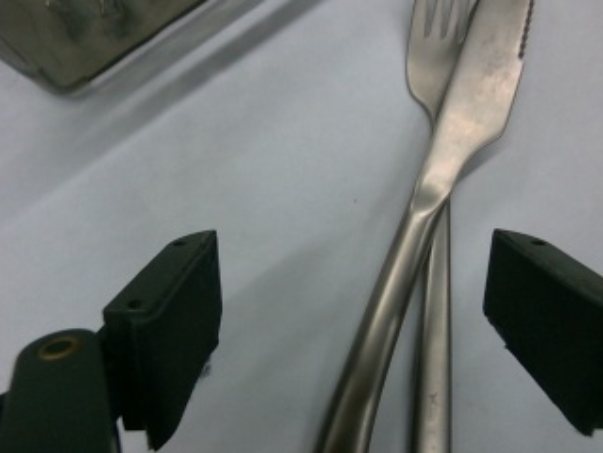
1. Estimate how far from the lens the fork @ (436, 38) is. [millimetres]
143
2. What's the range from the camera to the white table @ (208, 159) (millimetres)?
141
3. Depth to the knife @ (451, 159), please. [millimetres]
128
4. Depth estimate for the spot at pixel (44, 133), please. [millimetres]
145
